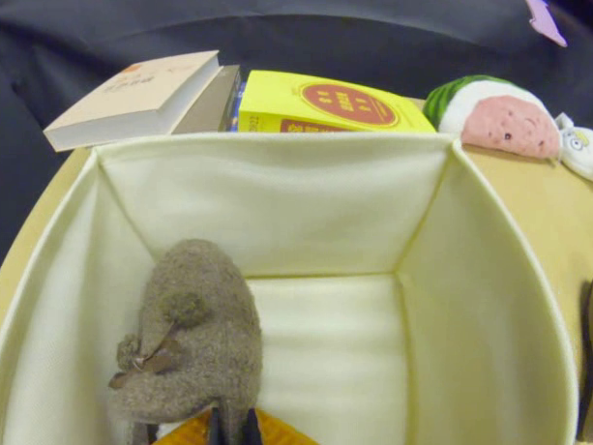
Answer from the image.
From where the picture was taken, point [138, 210] is about 167 mm away.
Checking the open cream box at [281, 184] against point [473, 179], the one with less depth is point [473, 179].
The distance from the camera to point [108, 66] is 554 mm.
The direct distance between point [89, 227] and the open cream box at [281, 184] works out to 102 mm.
The Euclidean distance from point [434, 160] to point [285, 228] measures 101 mm.
Of the two, point [434, 160] and point [285, 228], the one nearest the camera is point [434, 160].
Ranking point [89, 227] and point [18, 110] by depth, the farther comes out as point [18, 110].
The direct distance between point [108, 66] and point [138, 210] works out to 674 mm.
